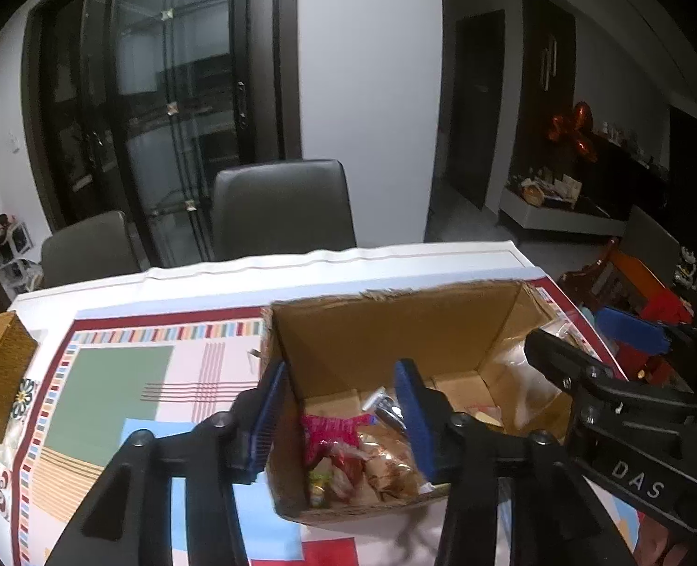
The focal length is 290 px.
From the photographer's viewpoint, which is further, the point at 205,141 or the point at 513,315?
the point at 205,141

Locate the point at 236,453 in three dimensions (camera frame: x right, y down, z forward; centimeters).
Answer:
(-3.2, 4.9, 6.7)

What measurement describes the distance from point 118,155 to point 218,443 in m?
1.583

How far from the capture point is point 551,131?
67.62 inches

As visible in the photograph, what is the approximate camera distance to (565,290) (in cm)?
59.9

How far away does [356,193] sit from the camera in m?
1.248

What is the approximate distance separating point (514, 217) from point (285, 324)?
2341mm

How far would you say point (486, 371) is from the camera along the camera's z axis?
0.300 metres

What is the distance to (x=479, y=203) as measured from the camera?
2596mm

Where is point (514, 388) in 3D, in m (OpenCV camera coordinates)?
(0.175, 0.109, 0.250)

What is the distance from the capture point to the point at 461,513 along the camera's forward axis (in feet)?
0.148

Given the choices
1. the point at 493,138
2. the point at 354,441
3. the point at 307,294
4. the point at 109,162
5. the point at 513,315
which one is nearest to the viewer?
the point at 354,441

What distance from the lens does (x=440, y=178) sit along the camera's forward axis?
3.280 metres

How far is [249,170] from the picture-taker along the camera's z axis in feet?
2.314

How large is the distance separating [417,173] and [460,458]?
4.327 ft

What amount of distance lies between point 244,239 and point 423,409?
748 millimetres

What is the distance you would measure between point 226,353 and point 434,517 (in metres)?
0.317

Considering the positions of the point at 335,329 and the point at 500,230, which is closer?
the point at 335,329

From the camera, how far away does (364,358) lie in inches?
10.21

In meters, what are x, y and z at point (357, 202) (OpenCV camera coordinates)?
(0.041, -0.367, 1.276)

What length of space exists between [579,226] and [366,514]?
9.397 ft

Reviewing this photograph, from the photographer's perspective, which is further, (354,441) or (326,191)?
(326,191)

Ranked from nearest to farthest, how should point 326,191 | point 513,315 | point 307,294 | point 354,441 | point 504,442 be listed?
point 504,442 → point 354,441 → point 513,315 → point 307,294 → point 326,191
